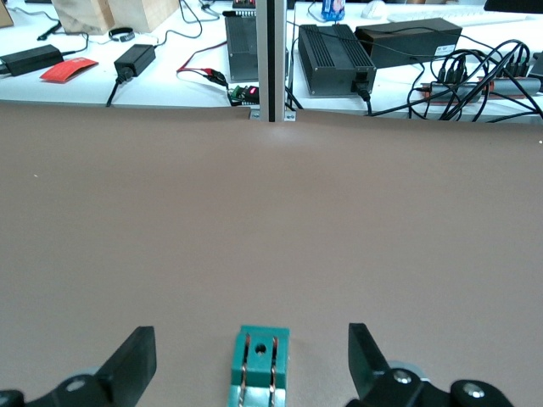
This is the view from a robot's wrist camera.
tool tip to the switch, distance please
(a) 9.0 cm (b) 16.3 cm
Answer:
(a)
